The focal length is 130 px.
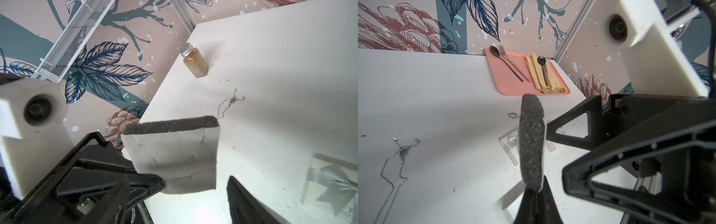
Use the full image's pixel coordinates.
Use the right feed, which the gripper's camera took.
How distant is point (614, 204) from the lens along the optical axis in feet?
0.22

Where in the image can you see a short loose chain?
[513,116]

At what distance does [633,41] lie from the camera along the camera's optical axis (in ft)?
0.31

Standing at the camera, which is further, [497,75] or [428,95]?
[497,75]

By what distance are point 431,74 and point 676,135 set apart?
1.655 feet

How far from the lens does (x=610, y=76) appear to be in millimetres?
666

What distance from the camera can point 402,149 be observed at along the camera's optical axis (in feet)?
0.81

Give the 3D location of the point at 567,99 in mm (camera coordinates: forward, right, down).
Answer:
(619, 156, -46)

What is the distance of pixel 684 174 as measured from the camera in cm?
6.6

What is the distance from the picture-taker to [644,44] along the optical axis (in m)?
0.10

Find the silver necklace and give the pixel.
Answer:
(403, 152)

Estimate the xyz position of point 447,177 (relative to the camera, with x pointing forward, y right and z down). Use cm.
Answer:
(25.2, -17.8, 12.8)

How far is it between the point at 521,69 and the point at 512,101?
0.20 metres

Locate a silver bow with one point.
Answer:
[511, 139]

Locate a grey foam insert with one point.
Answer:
(531, 143)

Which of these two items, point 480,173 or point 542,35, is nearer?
point 480,173

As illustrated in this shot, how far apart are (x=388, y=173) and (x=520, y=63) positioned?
53.9cm

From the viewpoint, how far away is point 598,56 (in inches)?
27.20

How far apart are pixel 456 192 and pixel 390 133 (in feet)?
0.57

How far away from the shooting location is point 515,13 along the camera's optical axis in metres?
0.53

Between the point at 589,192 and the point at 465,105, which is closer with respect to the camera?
the point at 589,192
